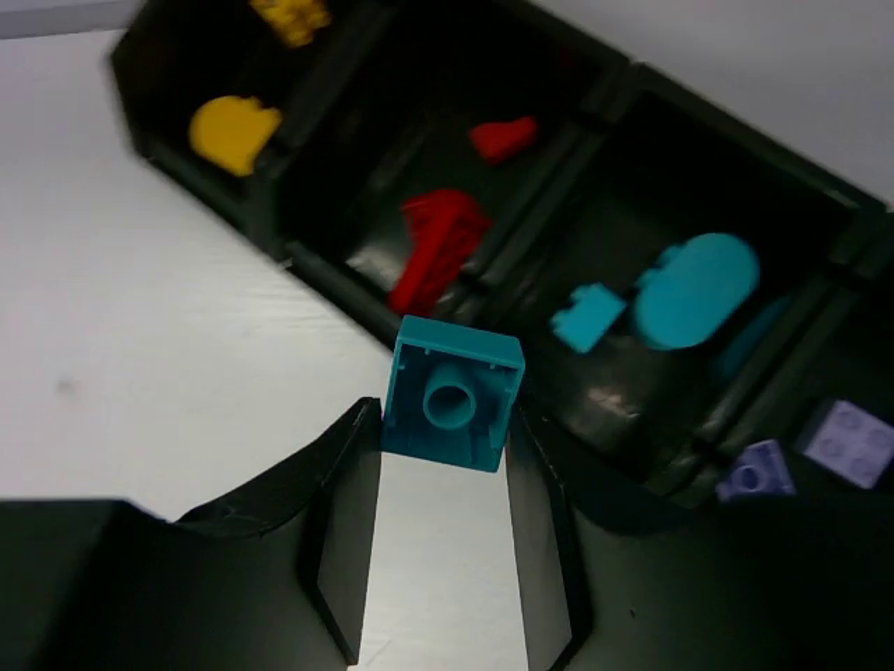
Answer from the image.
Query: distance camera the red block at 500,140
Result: The camera is 31.6 cm from the red block at 500,140.
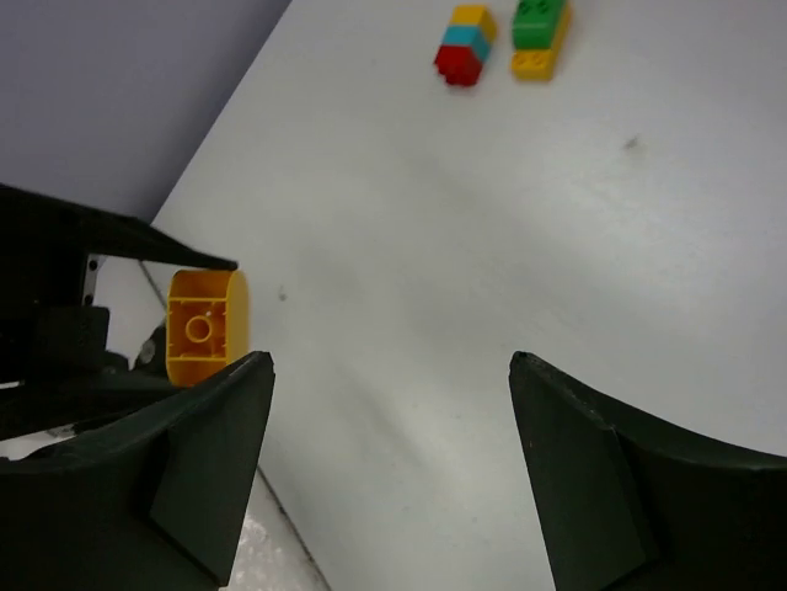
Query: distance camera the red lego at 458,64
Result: The camera is 42.0 cm from the red lego at 458,64.
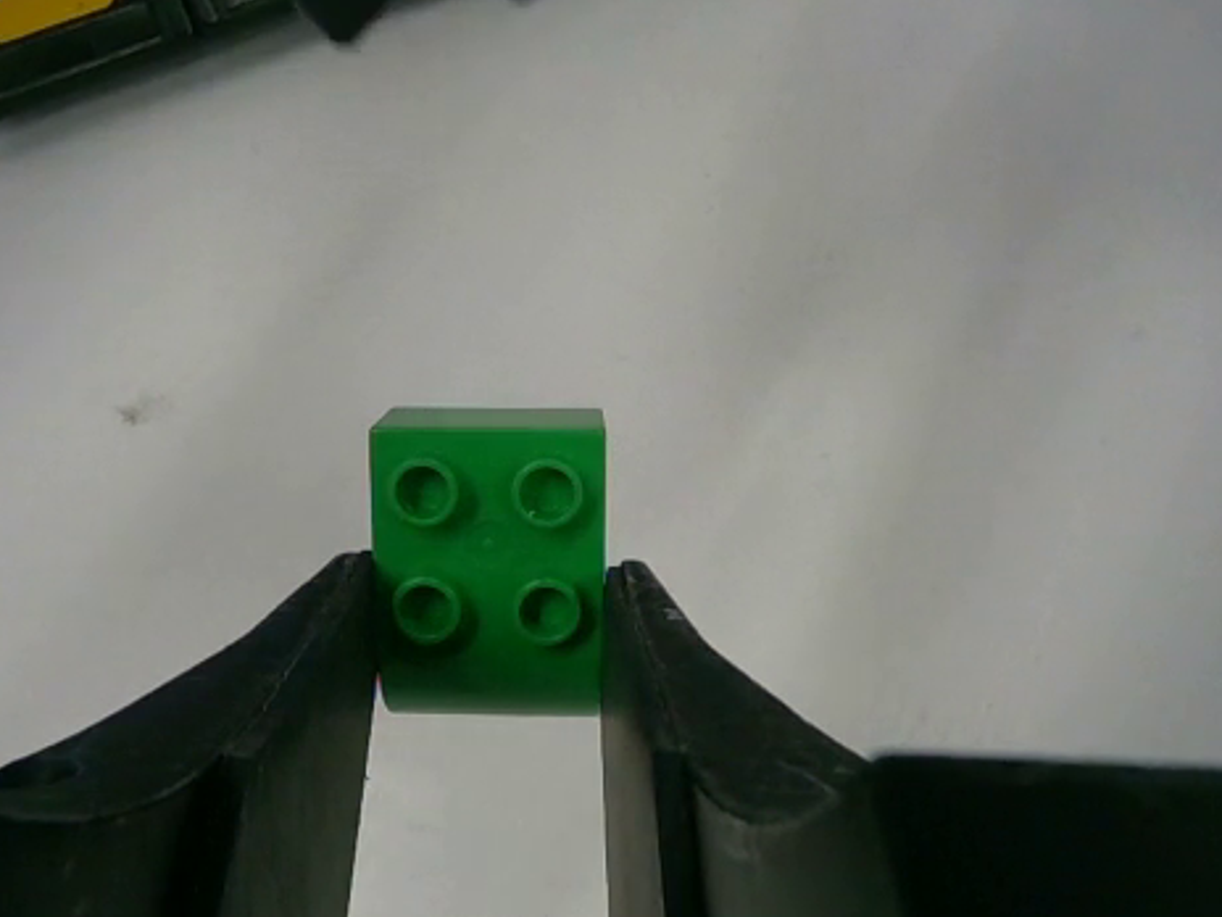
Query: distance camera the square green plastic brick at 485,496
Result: The camera is 13.2 cm from the square green plastic brick at 485,496.
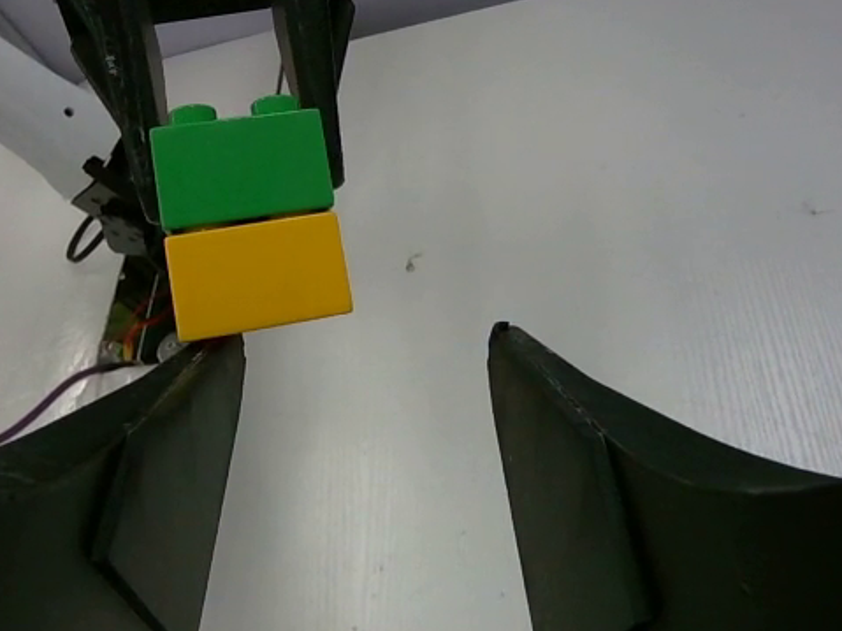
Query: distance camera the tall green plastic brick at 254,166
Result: The camera is 12.7 cm from the tall green plastic brick at 254,166.
